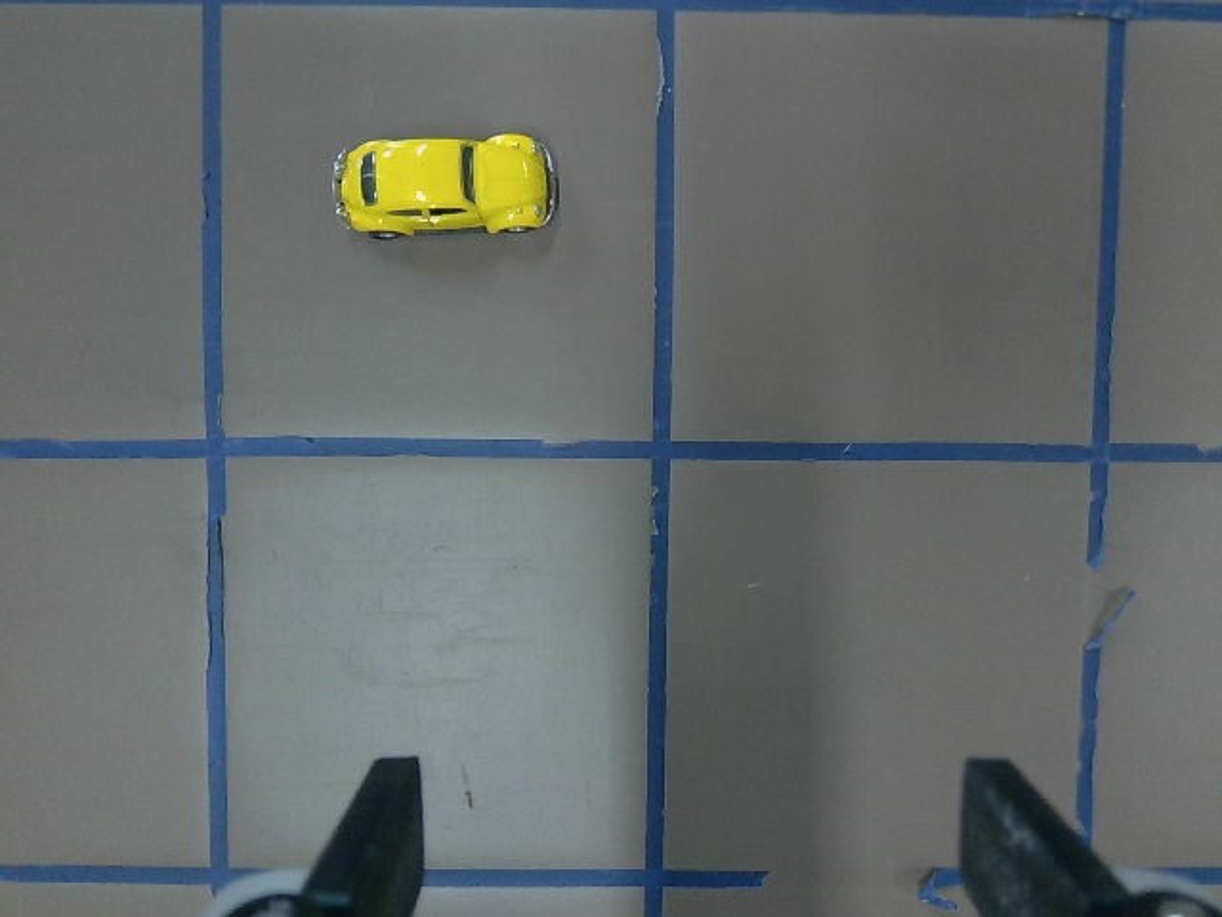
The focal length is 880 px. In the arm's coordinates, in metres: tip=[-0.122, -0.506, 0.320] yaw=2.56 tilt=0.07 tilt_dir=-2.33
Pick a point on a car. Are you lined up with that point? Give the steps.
Car: at (396, 186)
Spot straight below the gripper: (633, 542)
Offset right in the picture ≈ -0.117 m
Offset up in the picture ≈ 0.185 m
Picture right, in the arm's axes = (cos(yaw), sin(yaw)) = (cos(2.56), sin(2.56)) = (-0.836, 0.549)
Picture up, in the arm's axes = (-sin(yaw), cos(yaw)) = (-0.549, -0.836)
Move = offset right × picture right + offset up × picture up = -0.117 × (-0.836, 0.549) + 0.185 × (-0.549, -0.836) = (-0.004, -0.219) m
Target = tip + move = (-0.122, -0.506) + (-0.004, -0.219) = (-0.126, -0.725) m
Length of the move = √((-0.004)² + (-0.219)²) = 0.219 m
Lined up (within 0.02 m)? 0.219 ≥ 0.02, so no
